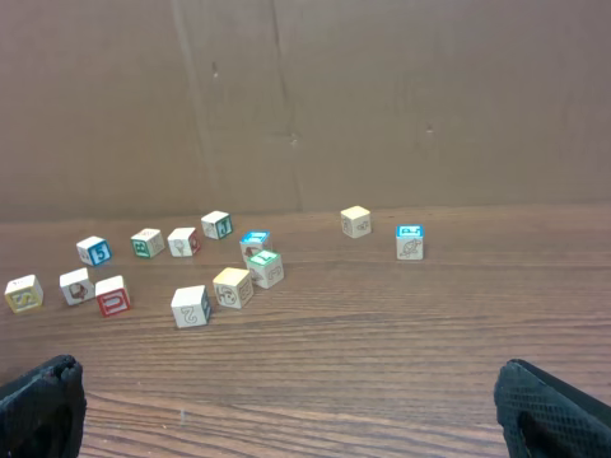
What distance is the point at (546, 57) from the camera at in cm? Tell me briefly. The point at (546, 57) lies at roughly 50.4 centimeters from the camera.
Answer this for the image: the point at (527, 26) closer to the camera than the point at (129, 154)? Yes.
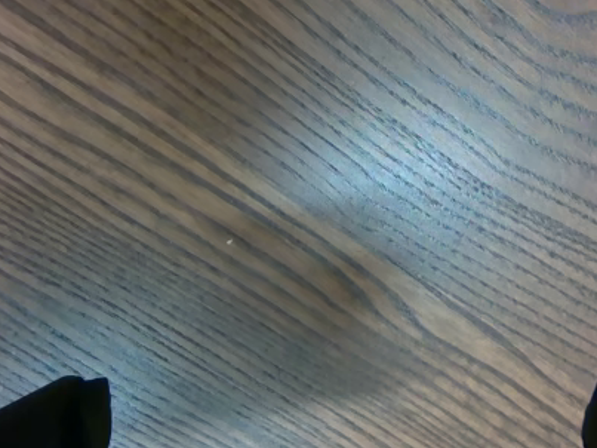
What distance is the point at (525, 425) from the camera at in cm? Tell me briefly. The point at (525, 425) lies at roughly 17.6 centimeters from the camera.
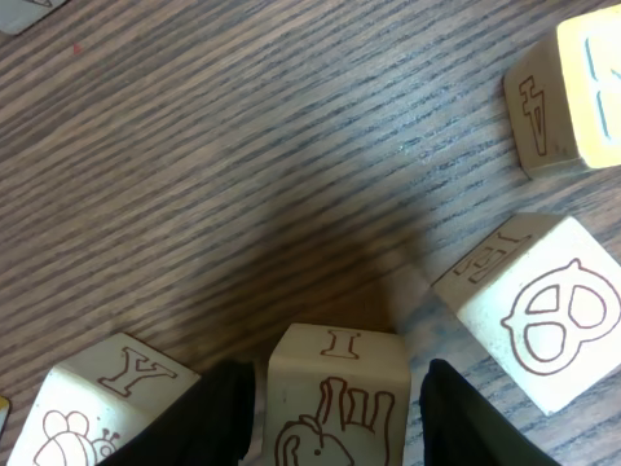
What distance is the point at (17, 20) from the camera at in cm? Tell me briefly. The point at (17, 20) lies at roughly 11.9 centimeters from the camera.
